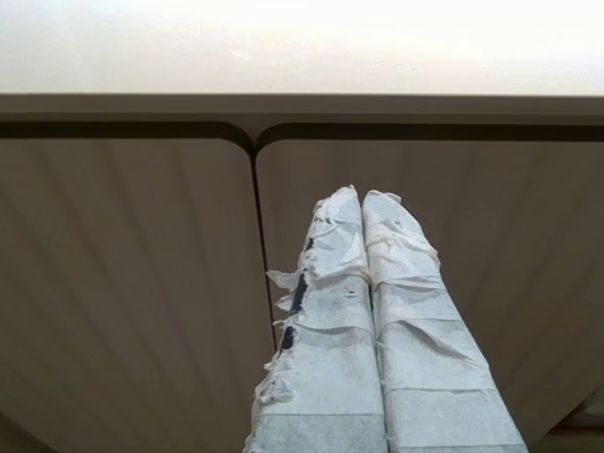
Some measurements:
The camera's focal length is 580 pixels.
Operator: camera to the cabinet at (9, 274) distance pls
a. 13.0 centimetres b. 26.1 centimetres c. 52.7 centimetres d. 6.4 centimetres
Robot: c
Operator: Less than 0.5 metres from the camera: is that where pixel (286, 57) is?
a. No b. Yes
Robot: b
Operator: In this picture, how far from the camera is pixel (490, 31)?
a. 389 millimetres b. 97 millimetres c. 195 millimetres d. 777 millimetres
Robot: a
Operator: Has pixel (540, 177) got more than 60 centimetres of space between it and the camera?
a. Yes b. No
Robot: b
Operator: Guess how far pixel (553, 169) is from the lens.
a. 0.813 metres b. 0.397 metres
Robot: b
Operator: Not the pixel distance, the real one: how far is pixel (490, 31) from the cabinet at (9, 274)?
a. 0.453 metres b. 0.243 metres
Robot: a
